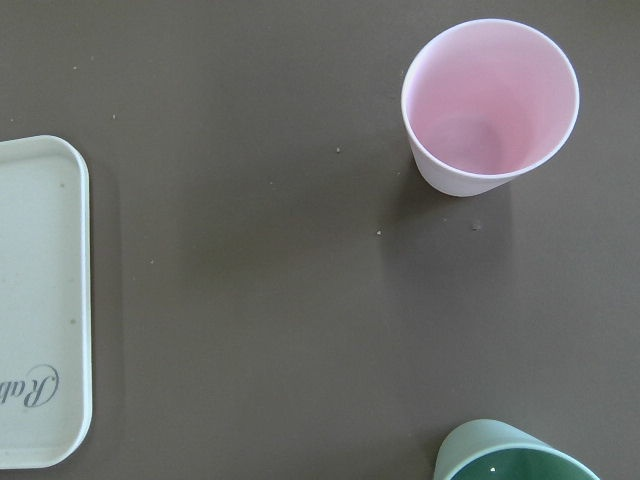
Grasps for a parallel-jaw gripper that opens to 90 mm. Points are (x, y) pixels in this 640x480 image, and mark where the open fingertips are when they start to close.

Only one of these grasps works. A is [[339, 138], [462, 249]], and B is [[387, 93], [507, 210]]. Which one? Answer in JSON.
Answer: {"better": "B", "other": "slips"}

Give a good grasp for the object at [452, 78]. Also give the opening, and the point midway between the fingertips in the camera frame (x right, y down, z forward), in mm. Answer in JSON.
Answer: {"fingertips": [[395, 91], [563, 155]], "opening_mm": 90, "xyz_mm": [80, -60, 237]}

